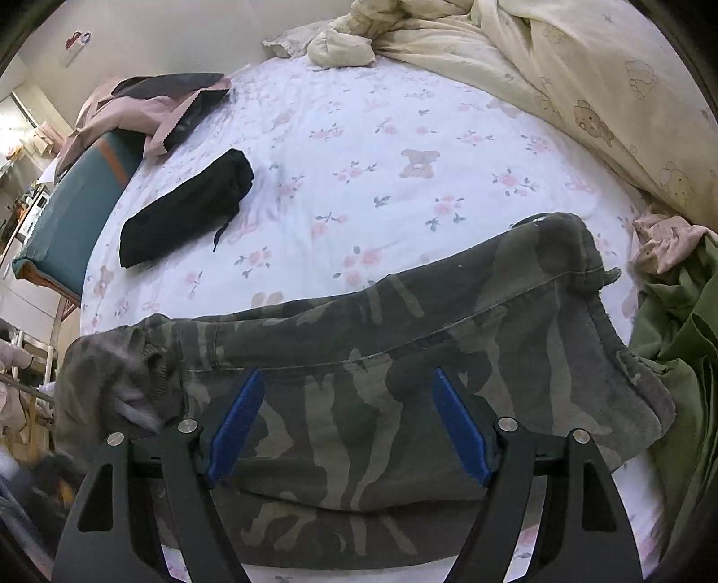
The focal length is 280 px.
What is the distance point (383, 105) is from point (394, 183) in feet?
0.714

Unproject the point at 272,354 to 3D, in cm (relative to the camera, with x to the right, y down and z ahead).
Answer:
(-6.3, 4.7, 22.3)

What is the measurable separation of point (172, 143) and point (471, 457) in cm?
87.9

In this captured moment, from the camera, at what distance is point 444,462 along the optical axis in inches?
6.43

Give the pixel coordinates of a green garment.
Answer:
(673, 341)

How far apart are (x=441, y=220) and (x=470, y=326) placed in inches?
4.82

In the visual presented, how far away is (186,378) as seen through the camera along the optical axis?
8.89 inches

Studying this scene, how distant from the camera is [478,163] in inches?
11.07

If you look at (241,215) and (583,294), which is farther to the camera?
(241,215)

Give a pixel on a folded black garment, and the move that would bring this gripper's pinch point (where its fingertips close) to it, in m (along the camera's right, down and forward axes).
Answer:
(189, 206), offset (-0.237, -0.174, 0.218)

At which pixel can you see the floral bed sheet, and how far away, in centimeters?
(404, 135), 33.7 centimeters

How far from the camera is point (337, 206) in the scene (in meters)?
0.309

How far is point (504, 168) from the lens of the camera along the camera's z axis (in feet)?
0.881

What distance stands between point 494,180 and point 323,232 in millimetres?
209

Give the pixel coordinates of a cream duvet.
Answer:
[584,81]

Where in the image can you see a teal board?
(76, 211)

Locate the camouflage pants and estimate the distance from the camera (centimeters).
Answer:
(404, 350), 20.1 centimeters

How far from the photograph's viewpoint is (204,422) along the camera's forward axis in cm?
7.4

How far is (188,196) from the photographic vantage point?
34.7 centimetres

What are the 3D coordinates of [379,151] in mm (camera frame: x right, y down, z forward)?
(43, -197, 331)

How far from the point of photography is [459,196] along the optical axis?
26.8 centimetres

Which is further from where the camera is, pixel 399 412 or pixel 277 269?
pixel 277 269
